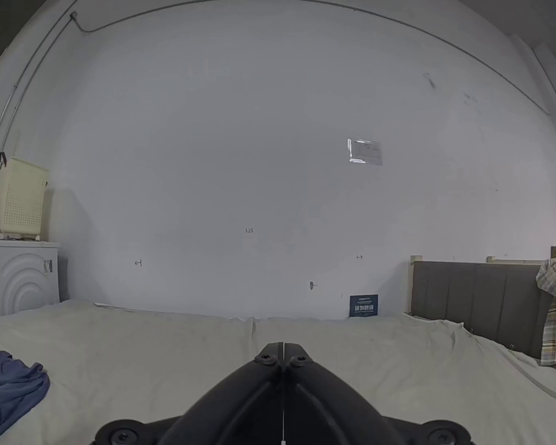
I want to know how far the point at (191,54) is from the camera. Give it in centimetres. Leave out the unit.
137.2
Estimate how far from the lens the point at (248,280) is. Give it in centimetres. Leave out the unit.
117.0
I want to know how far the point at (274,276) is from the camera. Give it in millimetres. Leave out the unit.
1180
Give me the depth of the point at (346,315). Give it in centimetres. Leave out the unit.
116.6
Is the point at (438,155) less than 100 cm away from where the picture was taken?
no
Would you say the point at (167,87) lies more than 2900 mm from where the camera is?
no
